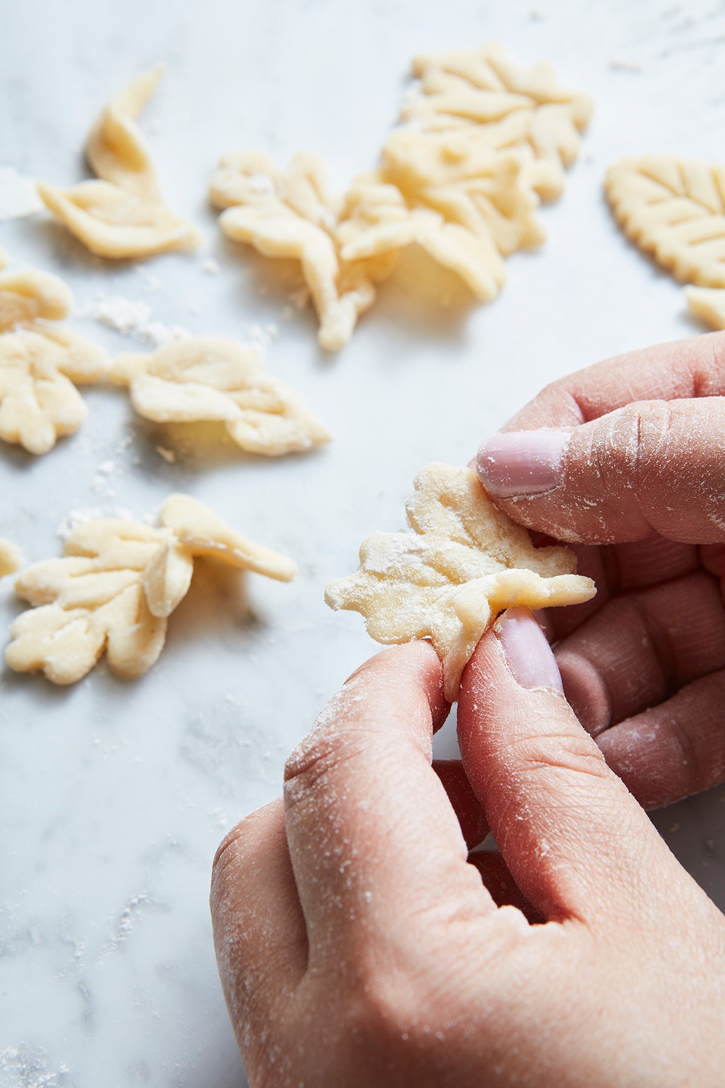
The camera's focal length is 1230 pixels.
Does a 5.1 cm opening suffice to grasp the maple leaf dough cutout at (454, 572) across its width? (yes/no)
yes

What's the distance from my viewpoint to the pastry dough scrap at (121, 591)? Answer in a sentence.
The depth of the pastry dough scrap at (121, 591) is 23.7 cm.

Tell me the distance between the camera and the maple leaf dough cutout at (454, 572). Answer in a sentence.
The z-distance from the camera to the maple leaf dough cutout at (454, 572) is 19.8 cm.

